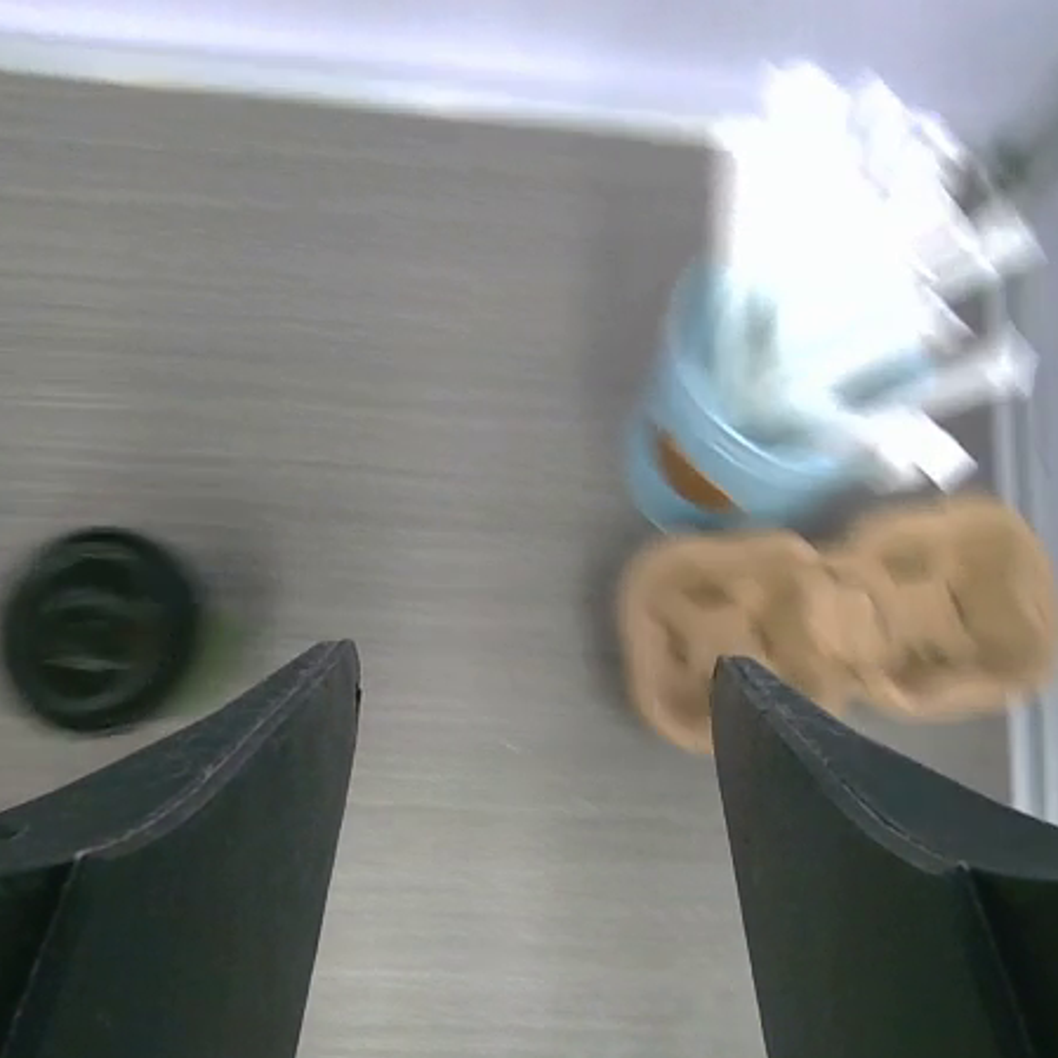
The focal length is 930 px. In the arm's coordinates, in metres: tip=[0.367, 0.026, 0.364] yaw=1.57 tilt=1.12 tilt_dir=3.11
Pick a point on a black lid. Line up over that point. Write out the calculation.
Black lid: pixel (102, 611)
Where the gripper would land: (499, 757)
Error right in the image ~ -0.164 m
Error up in the image ~ 0.053 m
Image right, in the arm's axes = (cos(yaw), sin(yaw)) = (cos(1.57), sin(1.57)) = (0.001, 1.000)
Image up, in the arm's axes = (-sin(yaw), cos(yaw)) = (-1.000, 0.001)
Move = error right * image right + error up * image up = -0.164 * (0.001, 1.000) + 0.053 * (-1.000, 0.001) = (-0.053, -0.164) m
Target = tip + move = (0.367, 0.026) + (-0.053, -0.164) = (0.314, -0.138) m
Length of the move = sqrt((-0.053)**2 + (-0.164)**2) = 0.172 m
Lined up before moving (within 0.02 m)? 0.172 >= 0.02, so no
